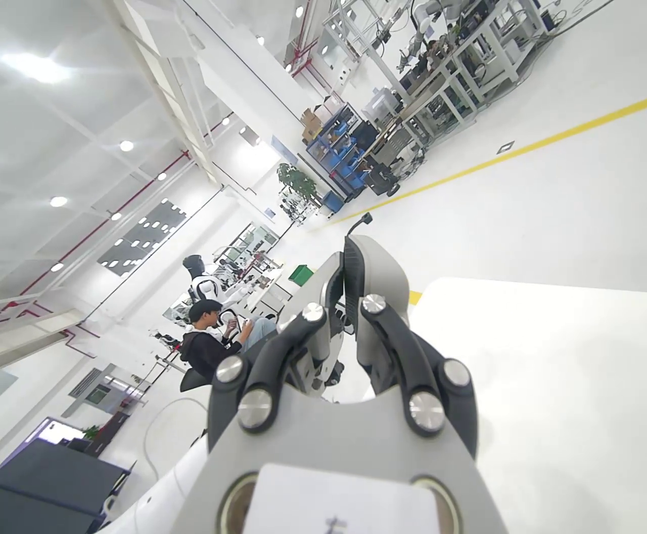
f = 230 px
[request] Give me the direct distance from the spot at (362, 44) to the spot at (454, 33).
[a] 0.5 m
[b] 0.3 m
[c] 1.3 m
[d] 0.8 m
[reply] c
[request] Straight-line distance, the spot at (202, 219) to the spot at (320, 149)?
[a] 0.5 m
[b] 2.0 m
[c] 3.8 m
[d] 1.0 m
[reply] c
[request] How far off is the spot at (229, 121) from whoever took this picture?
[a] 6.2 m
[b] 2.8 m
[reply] a
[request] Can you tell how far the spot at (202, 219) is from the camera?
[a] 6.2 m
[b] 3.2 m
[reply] a
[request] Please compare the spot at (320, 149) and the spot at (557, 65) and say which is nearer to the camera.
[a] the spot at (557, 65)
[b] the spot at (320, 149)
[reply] a
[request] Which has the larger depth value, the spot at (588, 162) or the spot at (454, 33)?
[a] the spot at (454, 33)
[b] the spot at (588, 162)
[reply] a
